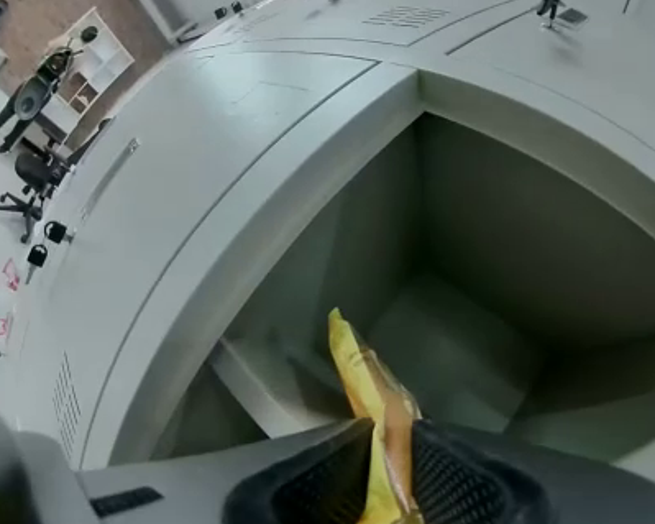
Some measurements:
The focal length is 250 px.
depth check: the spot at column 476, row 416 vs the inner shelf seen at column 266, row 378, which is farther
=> Looks like the spot at column 476, row 416.
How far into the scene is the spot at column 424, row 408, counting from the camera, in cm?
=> Roughly 37.1 cm from the viewpoint.
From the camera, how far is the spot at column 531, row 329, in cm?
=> Maybe 30.6 cm.
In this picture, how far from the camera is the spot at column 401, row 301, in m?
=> That's 0.459 m.
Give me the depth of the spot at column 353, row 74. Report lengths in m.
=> It's roughly 0.144 m from the lens.
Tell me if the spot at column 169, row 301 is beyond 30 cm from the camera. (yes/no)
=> no
